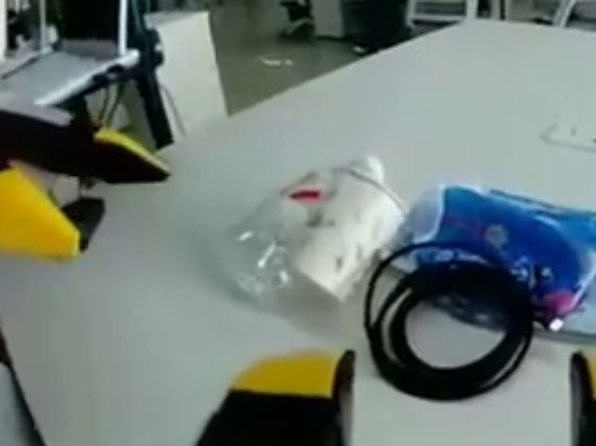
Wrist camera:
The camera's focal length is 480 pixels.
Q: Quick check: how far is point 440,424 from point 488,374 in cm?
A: Approximately 4.2cm
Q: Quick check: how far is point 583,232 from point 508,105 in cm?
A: Approximately 36.5cm
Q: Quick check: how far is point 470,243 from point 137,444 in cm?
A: Approximately 28.2cm
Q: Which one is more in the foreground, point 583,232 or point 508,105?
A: Point 583,232
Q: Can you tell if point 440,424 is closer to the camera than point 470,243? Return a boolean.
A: True
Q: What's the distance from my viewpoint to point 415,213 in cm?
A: Approximately 36.9cm
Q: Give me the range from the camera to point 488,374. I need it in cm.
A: Approximately 25.6cm
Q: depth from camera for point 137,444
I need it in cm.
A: Approximately 27.9cm
